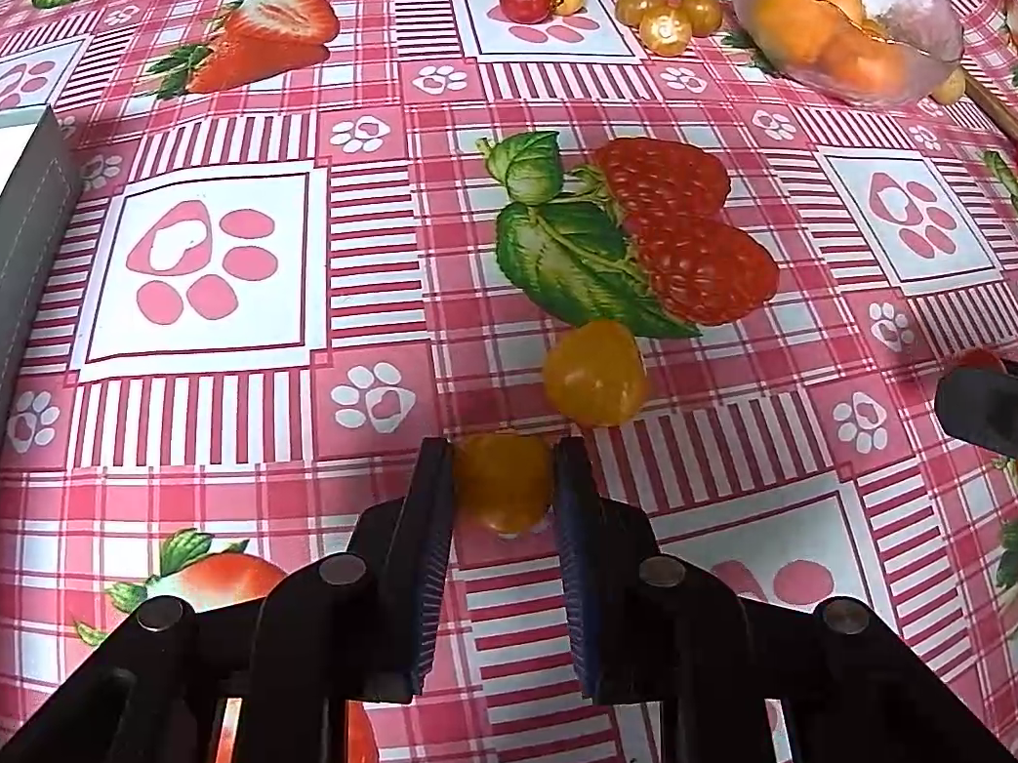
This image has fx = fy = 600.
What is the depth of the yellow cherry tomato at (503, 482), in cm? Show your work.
Physical size ~ 2.2 cm
Opposite edges: (503, 431), (503, 536)
Size in pixels = 536 - 431 = 105 px
Distance = focal length * physical size / size in pixels = 600 * 2.2 / 105 = 12.6 cm
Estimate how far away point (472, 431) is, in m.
0.14
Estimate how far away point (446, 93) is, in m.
0.20
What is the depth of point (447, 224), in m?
0.17
